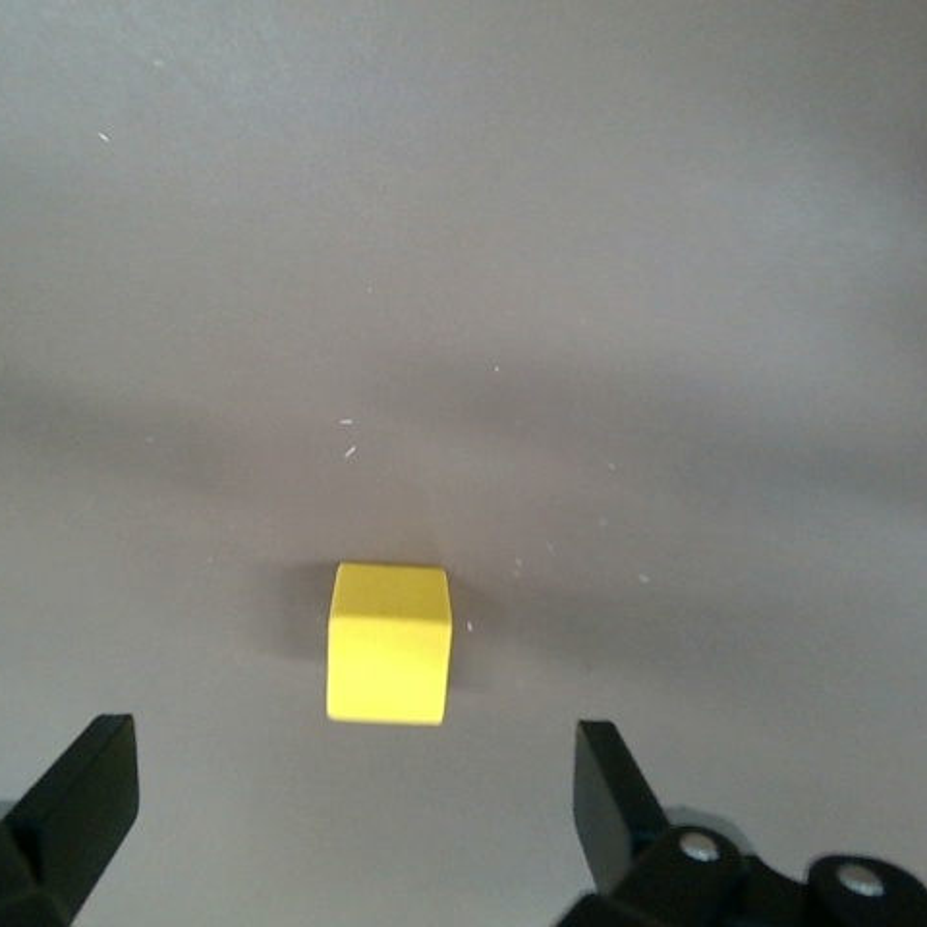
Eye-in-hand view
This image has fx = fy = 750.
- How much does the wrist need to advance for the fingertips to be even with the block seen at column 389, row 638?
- 5.2 in
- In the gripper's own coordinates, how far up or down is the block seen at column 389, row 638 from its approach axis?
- down by 1.0 in
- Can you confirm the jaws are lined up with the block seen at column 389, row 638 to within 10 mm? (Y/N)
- N
